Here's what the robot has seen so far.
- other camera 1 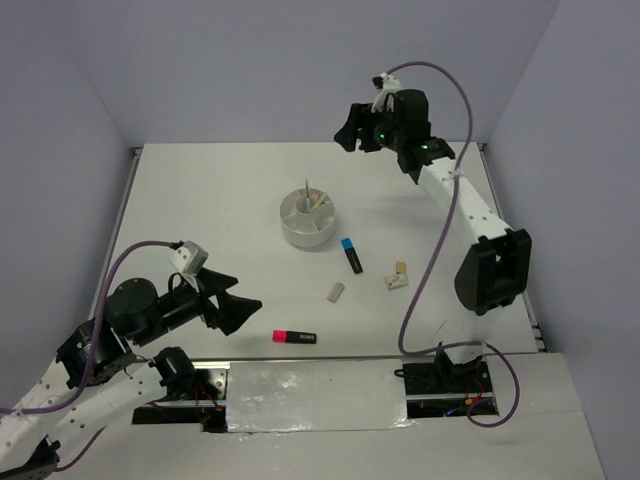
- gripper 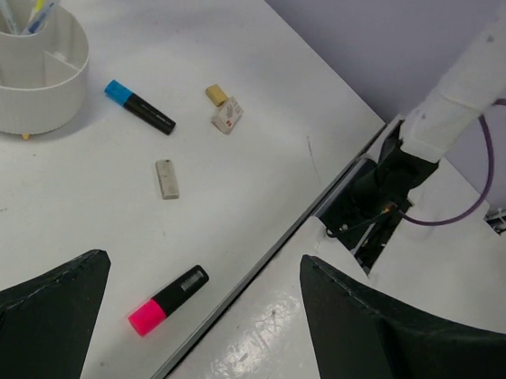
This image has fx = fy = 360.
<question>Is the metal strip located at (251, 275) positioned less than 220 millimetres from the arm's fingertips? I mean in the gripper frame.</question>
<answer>No.</answer>
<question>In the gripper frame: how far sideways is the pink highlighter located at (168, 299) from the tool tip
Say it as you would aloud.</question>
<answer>Left forty-seven millimetres.</answer>
